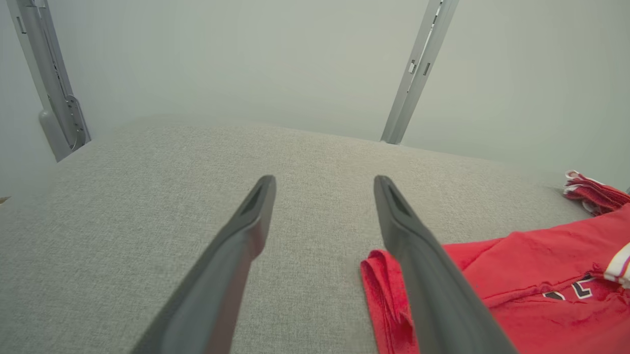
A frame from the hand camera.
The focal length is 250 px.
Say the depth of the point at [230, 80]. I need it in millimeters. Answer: 706 millimeters.
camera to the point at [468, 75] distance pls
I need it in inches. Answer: 28 inches.
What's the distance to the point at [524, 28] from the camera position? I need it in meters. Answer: 0.64 meters.
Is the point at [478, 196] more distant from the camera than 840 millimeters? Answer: No.
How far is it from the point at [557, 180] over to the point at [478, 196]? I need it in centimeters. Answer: 30 centimeters.
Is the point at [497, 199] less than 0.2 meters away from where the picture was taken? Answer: No.
